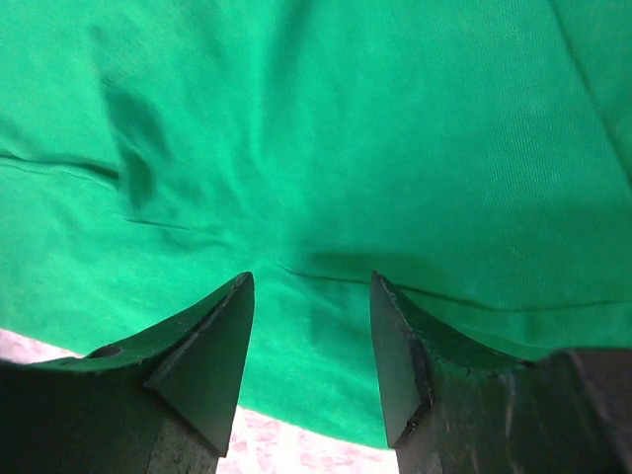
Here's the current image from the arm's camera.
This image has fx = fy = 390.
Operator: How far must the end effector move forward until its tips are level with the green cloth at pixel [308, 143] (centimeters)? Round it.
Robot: 4 centimeters.
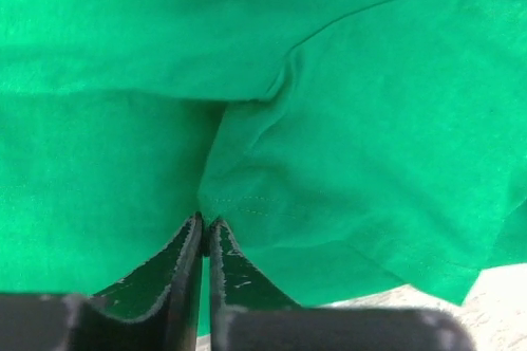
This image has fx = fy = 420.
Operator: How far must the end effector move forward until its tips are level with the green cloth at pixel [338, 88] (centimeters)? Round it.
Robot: 5 centimeters.
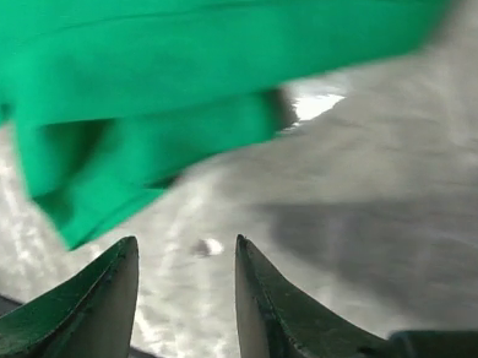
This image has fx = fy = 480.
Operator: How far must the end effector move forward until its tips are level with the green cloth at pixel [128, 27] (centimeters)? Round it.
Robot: 5 centimeters.
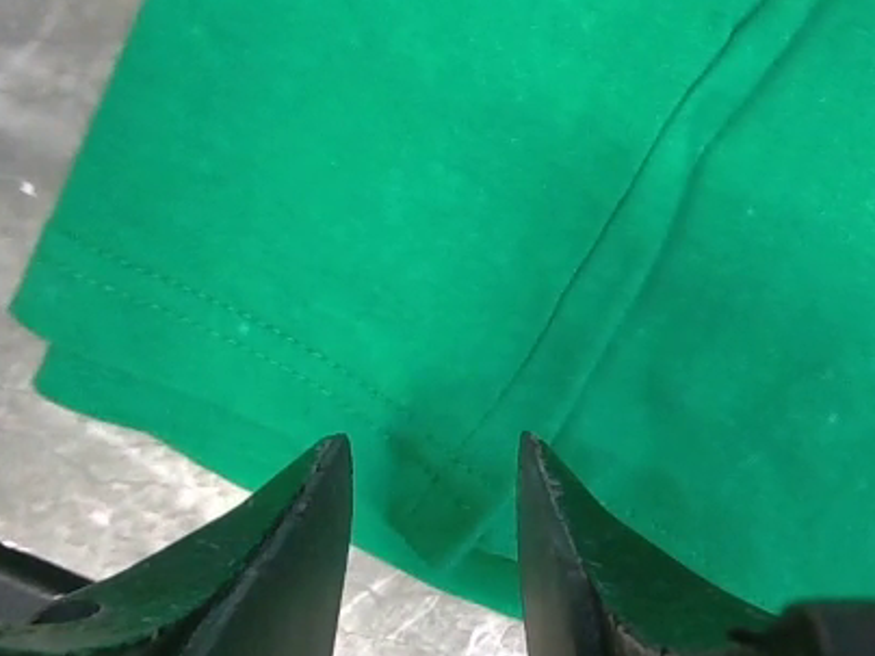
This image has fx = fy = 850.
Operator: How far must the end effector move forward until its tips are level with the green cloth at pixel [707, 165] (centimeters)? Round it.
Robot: 5 centimeters.
